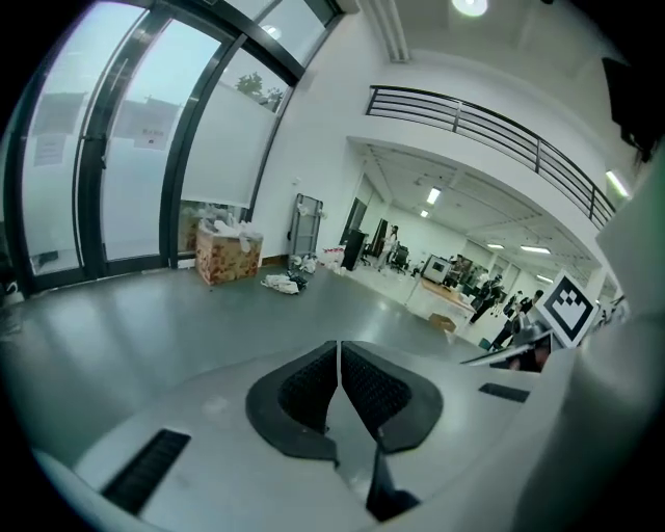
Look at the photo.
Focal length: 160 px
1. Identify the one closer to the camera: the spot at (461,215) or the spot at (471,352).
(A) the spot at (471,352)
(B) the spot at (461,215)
(A) the spot at (471,352)
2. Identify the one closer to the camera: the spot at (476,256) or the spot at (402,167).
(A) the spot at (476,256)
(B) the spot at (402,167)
(B) the spot at (402,167)
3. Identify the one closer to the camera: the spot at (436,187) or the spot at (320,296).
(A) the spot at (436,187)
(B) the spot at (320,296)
(B) the spot at (320,296)
